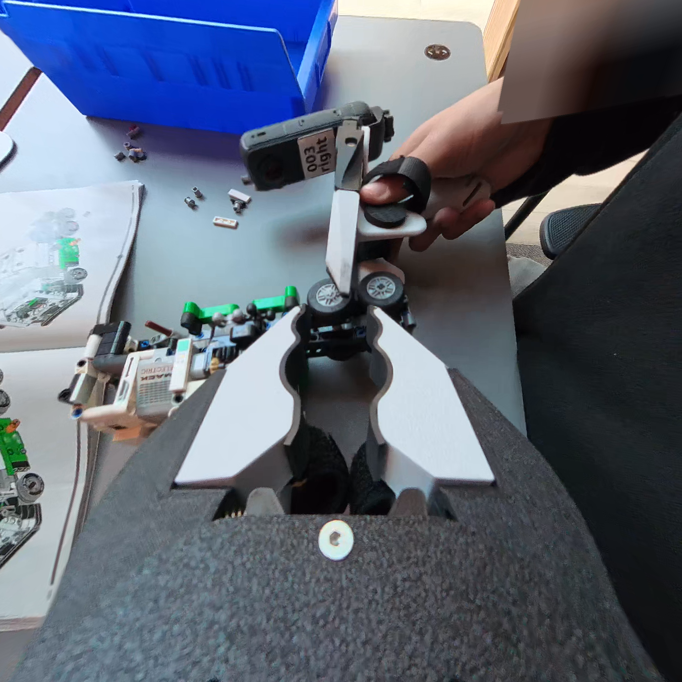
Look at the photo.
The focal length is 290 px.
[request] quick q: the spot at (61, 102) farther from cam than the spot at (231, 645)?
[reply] yes
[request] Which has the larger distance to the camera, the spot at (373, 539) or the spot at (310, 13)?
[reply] the spot at (310, 13)
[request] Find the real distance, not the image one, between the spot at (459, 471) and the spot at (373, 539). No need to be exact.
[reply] around 3 cm
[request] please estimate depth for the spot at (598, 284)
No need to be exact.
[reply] around 19 cm
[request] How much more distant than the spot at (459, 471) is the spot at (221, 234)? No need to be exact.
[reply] around 23 cm
